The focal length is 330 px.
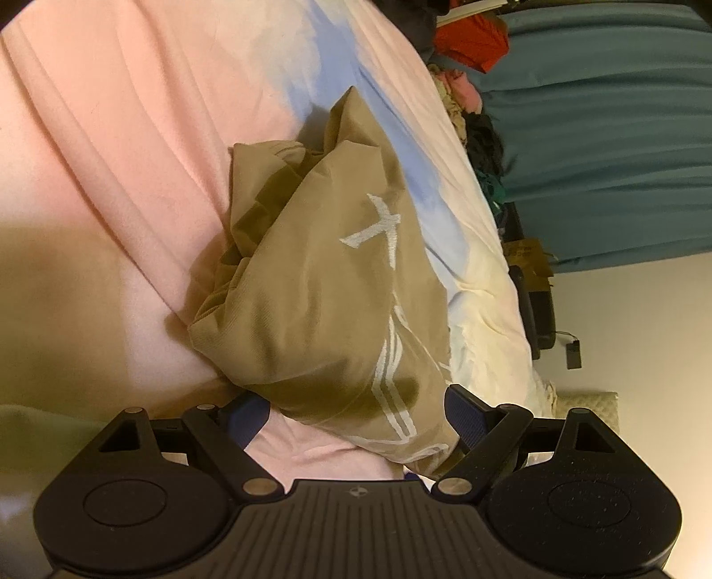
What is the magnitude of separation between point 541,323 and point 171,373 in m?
1.926

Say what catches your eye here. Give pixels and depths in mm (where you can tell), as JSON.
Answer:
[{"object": "bed", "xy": [111, 147], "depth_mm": 88}, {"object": "tan shirt", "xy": [321, 303]}]

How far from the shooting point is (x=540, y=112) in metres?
1.214

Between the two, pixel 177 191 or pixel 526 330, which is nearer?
pixel 177 191

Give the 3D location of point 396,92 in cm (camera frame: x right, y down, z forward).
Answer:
(4.5, -24.8, 32.0)

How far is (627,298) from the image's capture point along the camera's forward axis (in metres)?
1.545

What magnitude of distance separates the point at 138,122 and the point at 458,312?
14.75 inches

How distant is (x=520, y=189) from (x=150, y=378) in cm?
192.2

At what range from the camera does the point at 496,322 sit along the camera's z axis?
2.028ft

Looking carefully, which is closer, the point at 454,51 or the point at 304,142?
the point at 304,142

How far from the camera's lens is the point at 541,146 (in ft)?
4.458

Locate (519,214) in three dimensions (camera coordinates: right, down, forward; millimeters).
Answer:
(963, -562, 1741)

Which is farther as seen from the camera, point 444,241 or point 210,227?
point 444,241

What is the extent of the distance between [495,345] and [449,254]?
0.975ft

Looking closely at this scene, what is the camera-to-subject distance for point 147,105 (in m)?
0.099

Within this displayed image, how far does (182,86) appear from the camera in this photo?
0.111 metres

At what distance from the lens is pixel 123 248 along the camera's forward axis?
96 mm

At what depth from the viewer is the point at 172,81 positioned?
10.7cm
